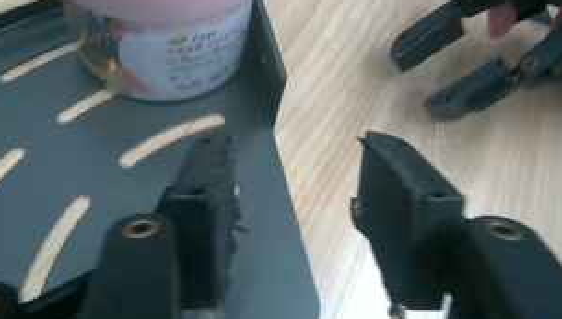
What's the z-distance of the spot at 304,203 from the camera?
about 189 millimetres
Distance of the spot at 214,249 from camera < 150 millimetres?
yes
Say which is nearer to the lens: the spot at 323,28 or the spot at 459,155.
the spot at 459,155
